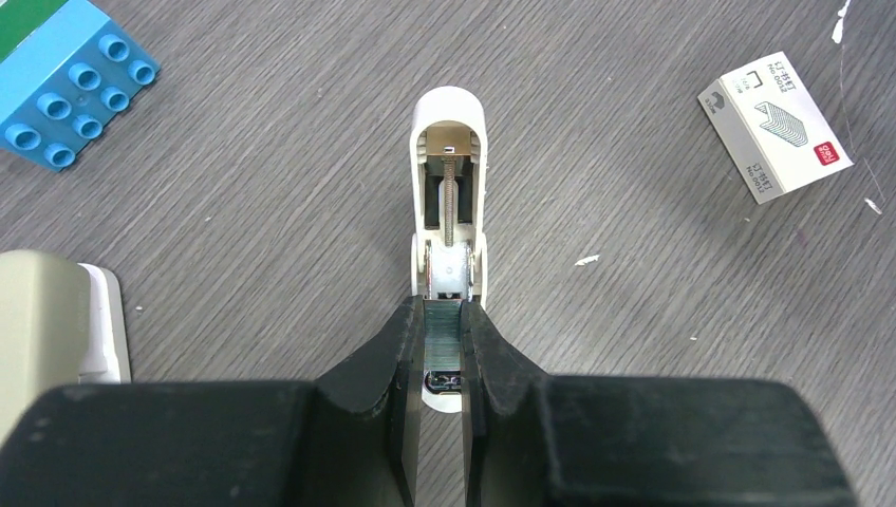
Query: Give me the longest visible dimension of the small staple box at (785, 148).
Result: 5.3 centimeters
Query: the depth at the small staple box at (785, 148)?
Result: 17.8 centimeters
